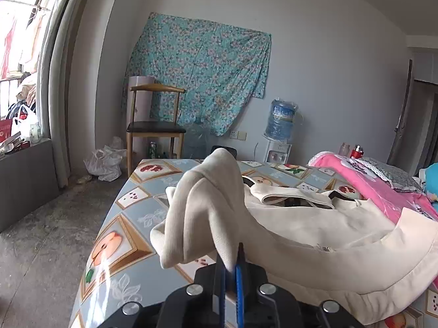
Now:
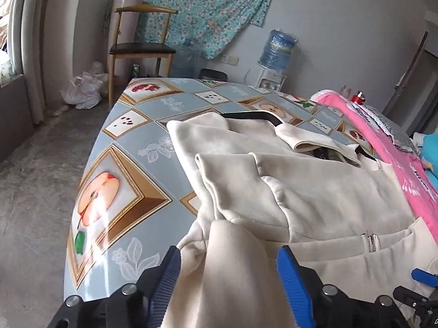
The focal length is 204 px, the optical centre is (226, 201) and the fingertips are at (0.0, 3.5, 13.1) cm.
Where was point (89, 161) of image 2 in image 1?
[103, 224]
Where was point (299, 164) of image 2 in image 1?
[262, 212]
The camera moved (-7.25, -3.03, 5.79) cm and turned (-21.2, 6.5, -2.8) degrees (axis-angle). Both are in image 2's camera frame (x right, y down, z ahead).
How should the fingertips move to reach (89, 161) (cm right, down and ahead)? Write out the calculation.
Match in image 1: (103, 224)
Lens distortion: too large to triangulate
Depth by eye: about 23.7 cm
Right of the camera: about -19.4 cm
Down from the camera: about -5.7 cm
From the fingertips = (right, down, depth) - fingertips = (-19.4, -5.7, 23.7) - (0.0, 3.5, 13.1) = (-19.4, -9.2, 10.6) cm
Is that point where the fingertips would close? no
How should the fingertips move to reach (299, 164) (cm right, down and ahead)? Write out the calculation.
Match in image 1: (262, 212)
Lens distortion: small
Corrected for the turn = (262, 212) rotated by (21.2, -6.5, 2.8) degrees = (241, 136)
Parallax in x = 241 - 299 = -58 px
Pixels from centre = 241 - 226 = 15 px
Depth = (focal length * move right - pixels from centre * move ahead) / parallax = (204 * (-7.25) - 15 * 5.79) / (-58) = (-1479 - 86.85) / (-58) = -1565.85 / (-58) = 27.0 cm
Right of the camera: about 10.4 cm
Down from the camera: about -5.2 cm
From the fingertips = (right, down, depth) - fingertips = (10.4, -5.2, 27.0) - (0.0, 3.5, 13.1) = (10.4, -8.7, 13.9) cm
Is that point where the fingertips would close? no
